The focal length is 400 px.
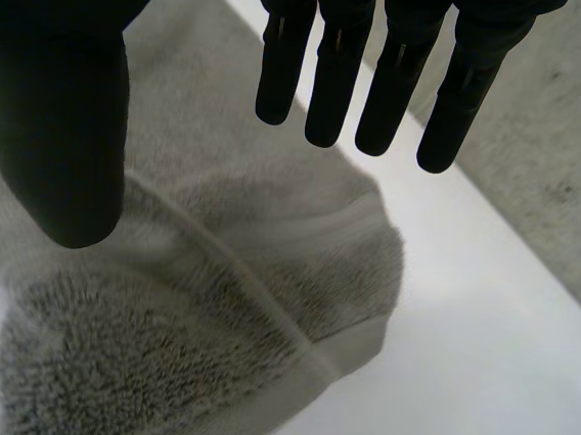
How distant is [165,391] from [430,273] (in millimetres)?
242

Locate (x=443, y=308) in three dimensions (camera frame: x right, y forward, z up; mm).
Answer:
(116, 308, -70)

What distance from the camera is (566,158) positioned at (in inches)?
18.92

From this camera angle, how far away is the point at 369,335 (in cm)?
24.4

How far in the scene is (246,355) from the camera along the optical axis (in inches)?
7.31

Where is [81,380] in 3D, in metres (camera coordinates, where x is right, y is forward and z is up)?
(-0.077, 0.143, -0.060)

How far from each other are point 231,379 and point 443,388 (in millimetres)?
147

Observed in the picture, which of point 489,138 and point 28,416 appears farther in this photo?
point 489,138

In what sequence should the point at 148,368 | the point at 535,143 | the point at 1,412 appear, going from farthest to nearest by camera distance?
the point at 535,143 → the point at 148,368 → the point at 1,412

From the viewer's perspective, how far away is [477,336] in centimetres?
31.0

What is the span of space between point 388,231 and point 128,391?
0.239m

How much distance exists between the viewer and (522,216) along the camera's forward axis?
520 mm

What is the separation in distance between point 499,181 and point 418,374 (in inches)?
14.78

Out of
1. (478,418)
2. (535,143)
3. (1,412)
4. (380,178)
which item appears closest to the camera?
(1,412)

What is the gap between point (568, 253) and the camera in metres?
0.490

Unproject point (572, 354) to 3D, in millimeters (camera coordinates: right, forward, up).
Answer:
(269, 387, -132)

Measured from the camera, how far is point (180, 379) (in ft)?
0.534

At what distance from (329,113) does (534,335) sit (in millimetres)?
332

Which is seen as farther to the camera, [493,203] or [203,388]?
[493,203]

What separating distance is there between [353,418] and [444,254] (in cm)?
21.1

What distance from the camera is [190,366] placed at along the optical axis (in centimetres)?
16.8

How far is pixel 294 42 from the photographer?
0.452 ft

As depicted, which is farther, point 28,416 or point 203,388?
point 203,388
